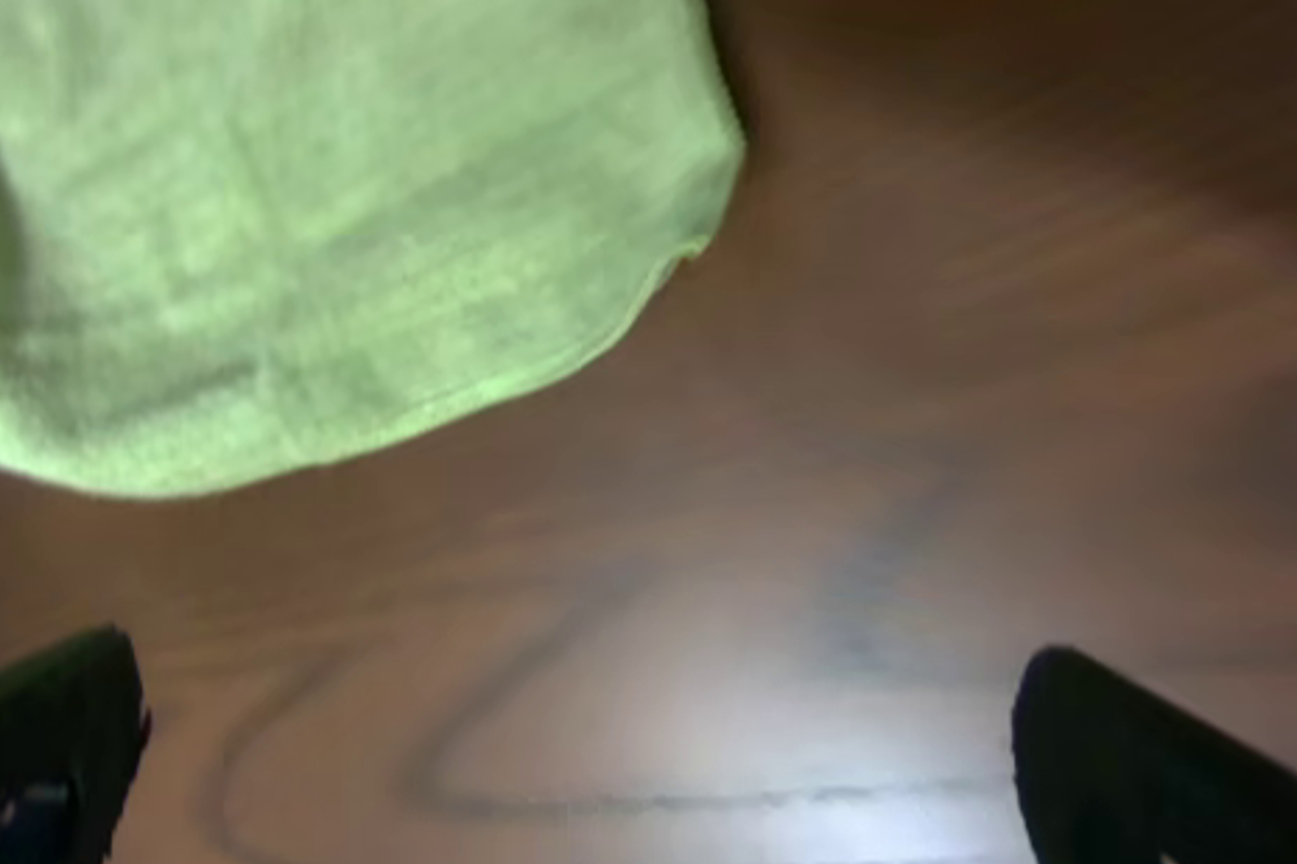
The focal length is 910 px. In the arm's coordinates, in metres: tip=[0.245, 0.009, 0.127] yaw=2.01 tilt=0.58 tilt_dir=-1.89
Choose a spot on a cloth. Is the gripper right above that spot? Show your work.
Cloth: pixel (342, 144)
Spot straight below the gripper: (818, 503)
Gap right in the picture ≈ -0.137 m
Gap up in the picture ≈ 0.095 m
Picture right, in the arm's axes = (cos(yaw), sin(yaw)) = (cos(2.01), sin(2.01)) = (-0.425, 0.905)
Picture up, in the arm's axes = (-sin(yaw), cos(yaw)) = (-0.905, -0.425)
Move = gap right × picture right + gap up × picture up = -0.137 × (-0.425, 0.905) + 0.095 × (-0.905, -0.425) = (-0.028, -0.164) m
New position = tip + move = (0.245, 0.009) + (-0.028, -0.164) = (0.217, -0.155) m
Distance to move = √((-0.028)² + (-0.164)²) = 0.166 m
Lined up (within 0.02 m)? 0.166 ≥ 0.02, so no
